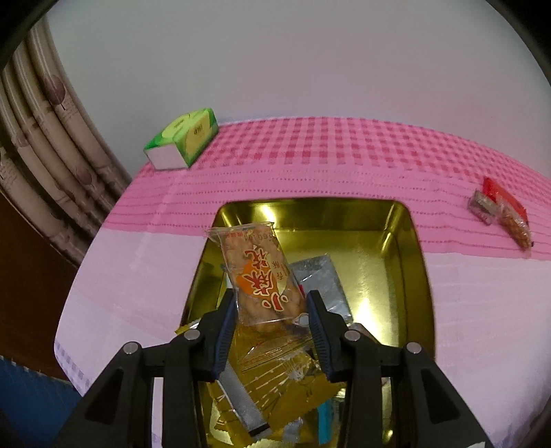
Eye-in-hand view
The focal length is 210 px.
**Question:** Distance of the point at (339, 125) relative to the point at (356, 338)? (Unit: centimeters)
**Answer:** 38.0

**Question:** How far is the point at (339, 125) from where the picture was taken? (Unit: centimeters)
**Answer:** 34.3

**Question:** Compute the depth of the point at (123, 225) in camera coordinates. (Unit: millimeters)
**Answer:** 304

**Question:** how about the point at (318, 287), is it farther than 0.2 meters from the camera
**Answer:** no

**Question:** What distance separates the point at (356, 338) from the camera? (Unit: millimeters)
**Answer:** 70

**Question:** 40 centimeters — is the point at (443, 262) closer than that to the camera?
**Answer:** yes

